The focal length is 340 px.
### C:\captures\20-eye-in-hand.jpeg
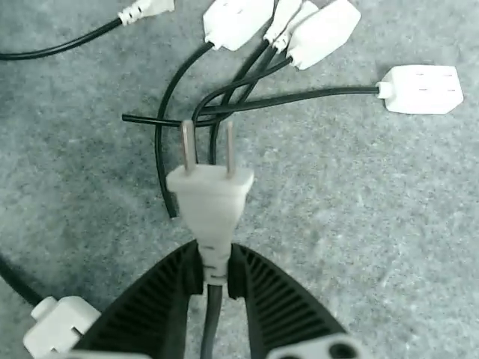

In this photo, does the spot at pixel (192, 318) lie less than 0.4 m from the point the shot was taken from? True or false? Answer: true
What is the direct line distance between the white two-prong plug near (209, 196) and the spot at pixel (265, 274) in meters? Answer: 0.033 m
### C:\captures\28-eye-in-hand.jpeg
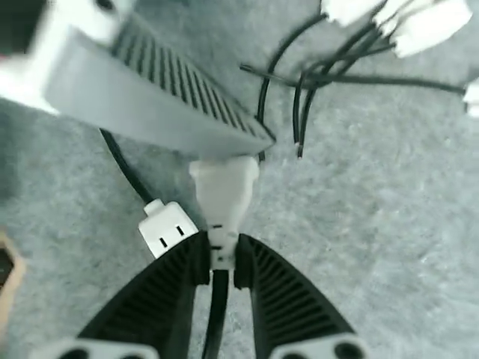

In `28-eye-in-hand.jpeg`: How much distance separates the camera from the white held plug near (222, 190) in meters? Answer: 0.134 m
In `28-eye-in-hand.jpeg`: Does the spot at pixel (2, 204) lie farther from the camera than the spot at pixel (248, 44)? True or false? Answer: false
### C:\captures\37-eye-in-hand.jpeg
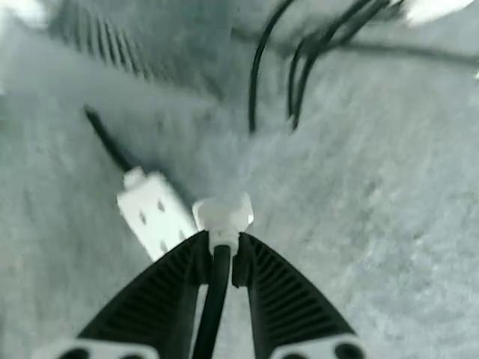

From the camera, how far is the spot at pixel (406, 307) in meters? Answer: 0.224 m
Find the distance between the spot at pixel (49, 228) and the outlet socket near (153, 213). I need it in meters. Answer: 0.065 m
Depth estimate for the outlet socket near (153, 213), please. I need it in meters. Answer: 0.187 m
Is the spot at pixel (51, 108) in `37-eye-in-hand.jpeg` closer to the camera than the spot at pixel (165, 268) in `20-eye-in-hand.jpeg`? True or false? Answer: false
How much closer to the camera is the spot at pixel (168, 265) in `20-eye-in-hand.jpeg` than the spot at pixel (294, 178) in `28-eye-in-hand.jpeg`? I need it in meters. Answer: 0.138 m
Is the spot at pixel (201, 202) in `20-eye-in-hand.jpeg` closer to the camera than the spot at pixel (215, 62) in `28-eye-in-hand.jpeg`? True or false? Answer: true
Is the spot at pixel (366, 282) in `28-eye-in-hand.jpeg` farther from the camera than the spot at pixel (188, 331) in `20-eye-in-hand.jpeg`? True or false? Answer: true
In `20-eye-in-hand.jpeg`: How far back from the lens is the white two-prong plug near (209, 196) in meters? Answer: 0.094 m
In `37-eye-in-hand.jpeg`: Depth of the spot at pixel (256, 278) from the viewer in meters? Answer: 0.105 m
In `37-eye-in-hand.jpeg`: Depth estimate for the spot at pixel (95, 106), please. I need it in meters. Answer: 0.203 m
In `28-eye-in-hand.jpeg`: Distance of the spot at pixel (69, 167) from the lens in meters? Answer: 0.222 m
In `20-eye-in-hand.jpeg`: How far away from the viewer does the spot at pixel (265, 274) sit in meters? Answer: 0.106 m
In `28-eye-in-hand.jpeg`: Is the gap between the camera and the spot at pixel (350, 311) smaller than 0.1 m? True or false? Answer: false
